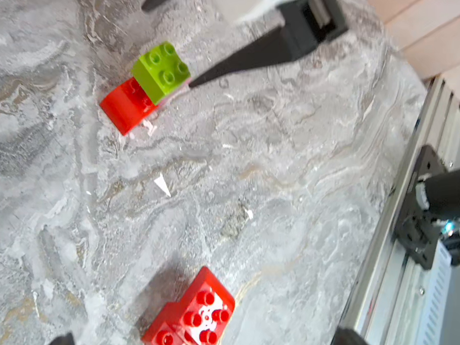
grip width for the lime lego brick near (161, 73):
3.5 cm.
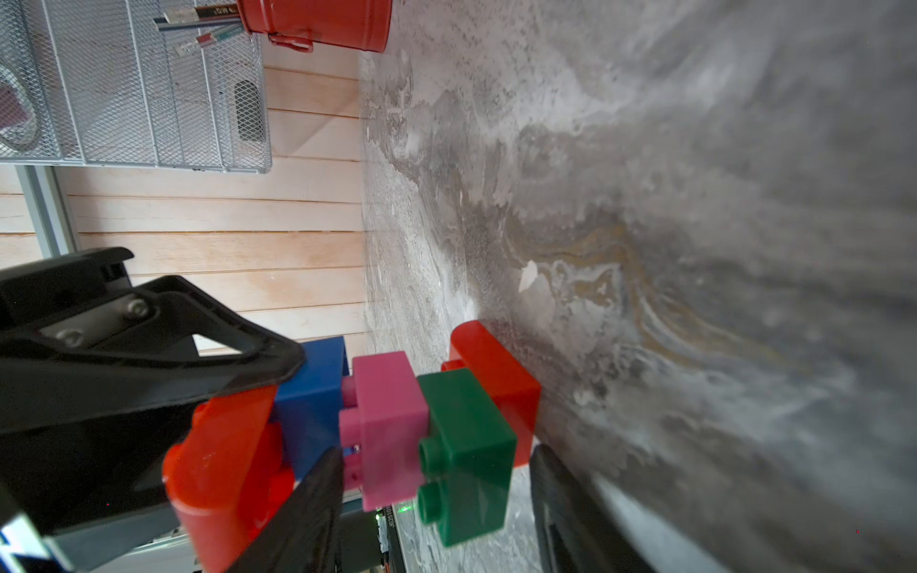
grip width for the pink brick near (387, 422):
2.2 cm.
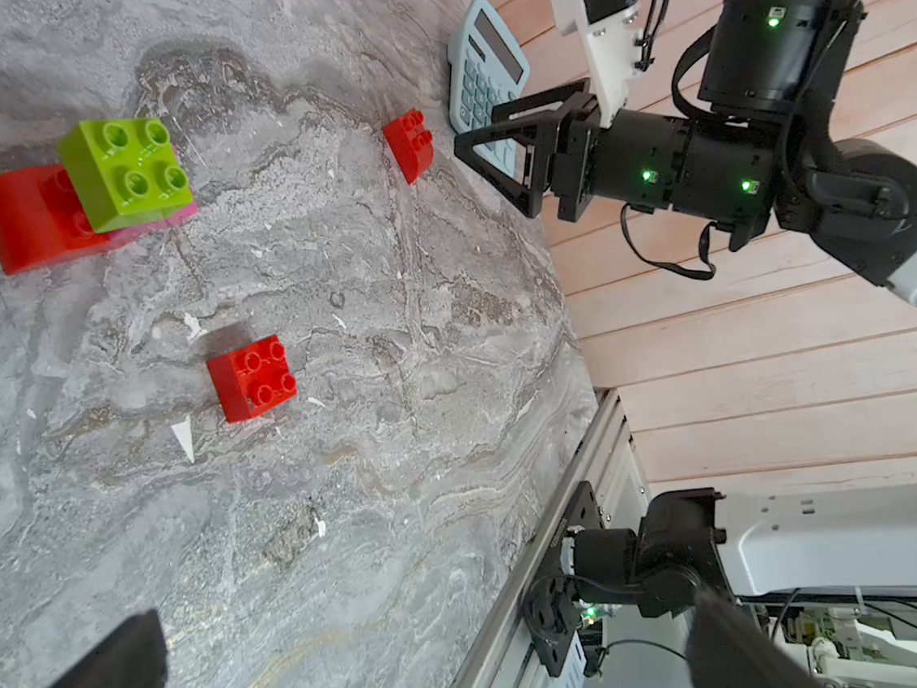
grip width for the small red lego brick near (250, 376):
3.4 cm.
